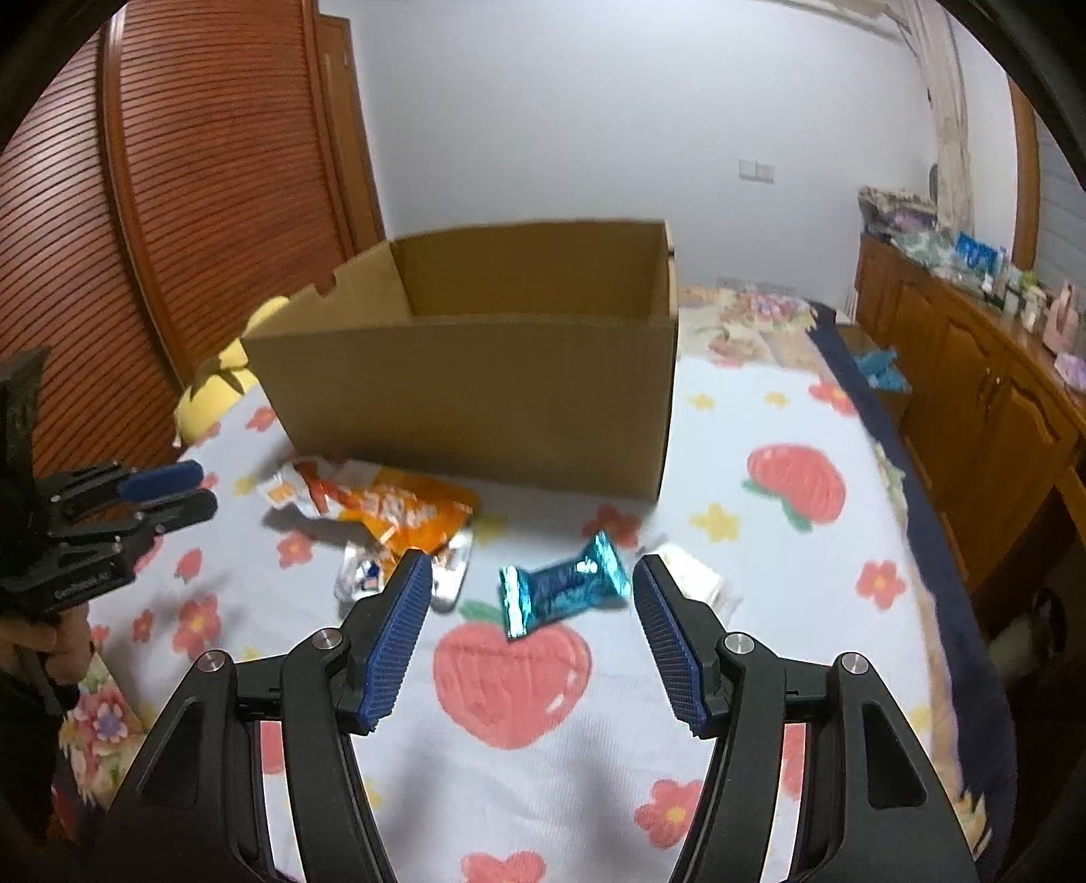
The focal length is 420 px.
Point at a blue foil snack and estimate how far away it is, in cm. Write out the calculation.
Position in the image: (564, 585)
Edges: (500, 602), (623, 566)
Size in the image = √((623 − 500)² + (602 − 566)²) = 128 px
Real size ≈ 6.7 cm
Distance from the camera = focal length × real size / size in the image = 420 × 6.7 / 128 = 22.0 cm
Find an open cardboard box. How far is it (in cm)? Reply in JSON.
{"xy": [476, 400], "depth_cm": 23.3}
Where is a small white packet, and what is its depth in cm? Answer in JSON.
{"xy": [693, 578], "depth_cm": 19.5}
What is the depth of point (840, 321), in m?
1.553
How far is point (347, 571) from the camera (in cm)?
22.5
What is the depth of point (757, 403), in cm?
31.4
